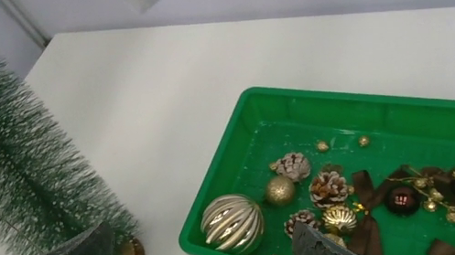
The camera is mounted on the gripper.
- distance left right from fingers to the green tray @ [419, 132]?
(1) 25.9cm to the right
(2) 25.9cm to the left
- 1
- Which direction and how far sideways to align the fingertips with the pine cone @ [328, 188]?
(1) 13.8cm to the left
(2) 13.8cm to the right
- 2
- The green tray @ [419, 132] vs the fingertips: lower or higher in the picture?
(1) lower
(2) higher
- 2
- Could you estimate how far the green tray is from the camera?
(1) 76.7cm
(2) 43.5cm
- 2
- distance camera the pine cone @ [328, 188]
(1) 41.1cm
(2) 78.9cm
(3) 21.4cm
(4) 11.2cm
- 1
